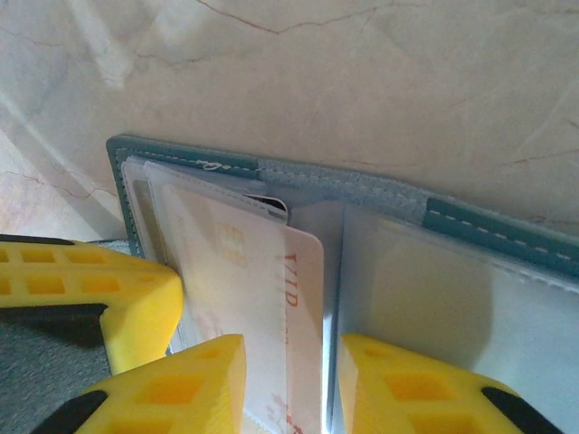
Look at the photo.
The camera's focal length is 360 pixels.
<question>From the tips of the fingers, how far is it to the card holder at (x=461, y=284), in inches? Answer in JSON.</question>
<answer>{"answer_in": 1.8}</answer>
